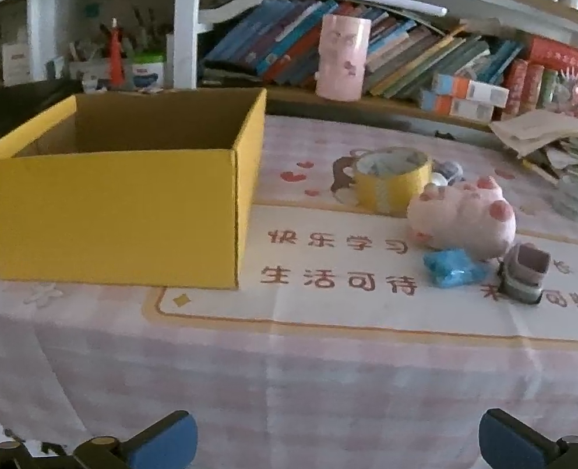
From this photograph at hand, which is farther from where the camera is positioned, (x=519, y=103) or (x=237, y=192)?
(x=519, y=103)

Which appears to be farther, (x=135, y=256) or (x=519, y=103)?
(x=519, y=103)

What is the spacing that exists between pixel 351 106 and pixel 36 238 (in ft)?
2.07

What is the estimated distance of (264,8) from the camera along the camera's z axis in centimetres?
79.4

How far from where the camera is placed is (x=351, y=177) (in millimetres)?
566

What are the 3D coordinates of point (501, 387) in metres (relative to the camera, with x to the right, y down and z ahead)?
(0.162, 0.114, 0.289)

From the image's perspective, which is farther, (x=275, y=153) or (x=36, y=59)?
(x=36, y=59)

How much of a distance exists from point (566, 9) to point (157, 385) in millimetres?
884

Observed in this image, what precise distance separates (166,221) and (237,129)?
20.5 cm

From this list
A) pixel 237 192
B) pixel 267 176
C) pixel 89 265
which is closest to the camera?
pixel 237 192

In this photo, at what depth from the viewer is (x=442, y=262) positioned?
36.5 centimetres

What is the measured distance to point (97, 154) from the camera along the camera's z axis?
11.26 inches

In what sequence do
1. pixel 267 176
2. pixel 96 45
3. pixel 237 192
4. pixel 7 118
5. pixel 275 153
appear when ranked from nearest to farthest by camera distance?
pixel 237 192 < pixel 267 176 < pixel 275 153 < pixel 7 118 < pixel 96 45

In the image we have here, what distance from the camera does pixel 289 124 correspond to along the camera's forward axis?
760 millimetres

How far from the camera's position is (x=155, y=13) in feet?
3.13

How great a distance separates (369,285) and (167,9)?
0.92 m

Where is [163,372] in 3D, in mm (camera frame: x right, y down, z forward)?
(-98, 102, 313)

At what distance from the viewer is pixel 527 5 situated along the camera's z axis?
701mm

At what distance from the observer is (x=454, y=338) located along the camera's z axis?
31.4cm

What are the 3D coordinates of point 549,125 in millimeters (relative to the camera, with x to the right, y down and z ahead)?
(444, -211, 651)

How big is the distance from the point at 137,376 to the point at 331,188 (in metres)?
0.32

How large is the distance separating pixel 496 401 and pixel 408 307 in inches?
4.21

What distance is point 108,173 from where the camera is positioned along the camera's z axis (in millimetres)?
294
